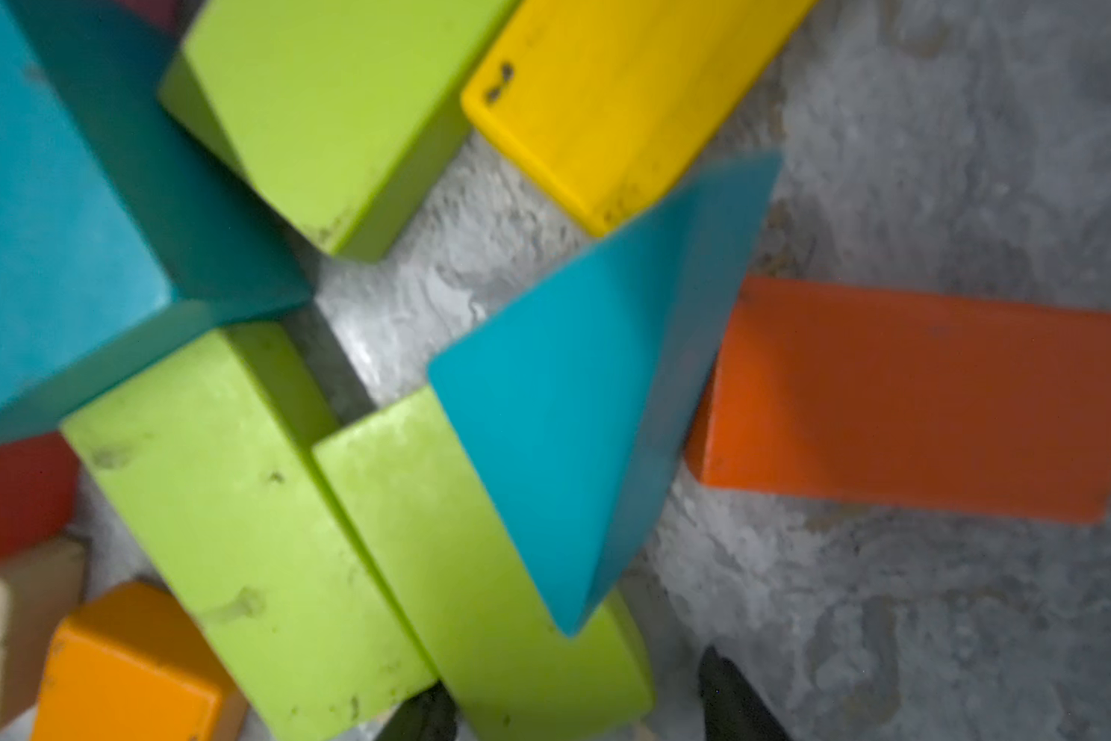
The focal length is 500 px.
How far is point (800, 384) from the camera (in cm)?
7.3
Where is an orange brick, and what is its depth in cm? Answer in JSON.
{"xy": [918, 402], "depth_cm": 7.3}
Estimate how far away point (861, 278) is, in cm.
8.2
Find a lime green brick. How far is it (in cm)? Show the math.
Location: (500, 581)
Edges: (388, 406), (592, 737)
Span in pixels = √((592 - 388)² + (737 - 406)²) = 389 px
Physical span ≈ 6.1 cm
Depth = focal length × physical span / span in pixels = 500 × 6.1 / 389 = 7.8 cm
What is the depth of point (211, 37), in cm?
6.6
